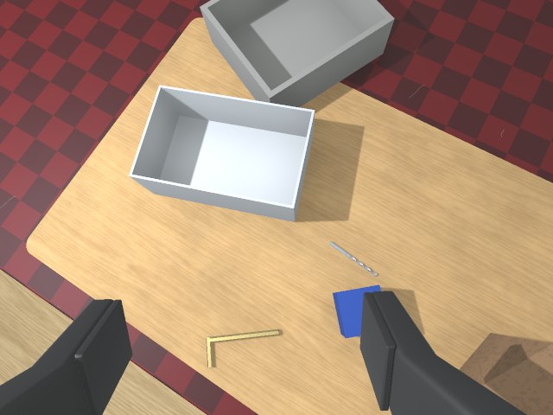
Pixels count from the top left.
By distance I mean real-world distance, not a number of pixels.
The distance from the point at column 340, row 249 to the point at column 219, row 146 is 167mm.
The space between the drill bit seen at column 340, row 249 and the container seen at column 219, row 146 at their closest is 40mm.
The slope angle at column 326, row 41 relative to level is 0°.
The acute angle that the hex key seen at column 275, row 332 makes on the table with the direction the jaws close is 5°.
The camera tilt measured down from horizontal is 75°.
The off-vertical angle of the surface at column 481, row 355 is 0°.
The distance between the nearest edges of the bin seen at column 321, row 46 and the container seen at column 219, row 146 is 8mm.
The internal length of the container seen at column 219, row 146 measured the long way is 148mm.
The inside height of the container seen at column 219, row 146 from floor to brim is 54mm.
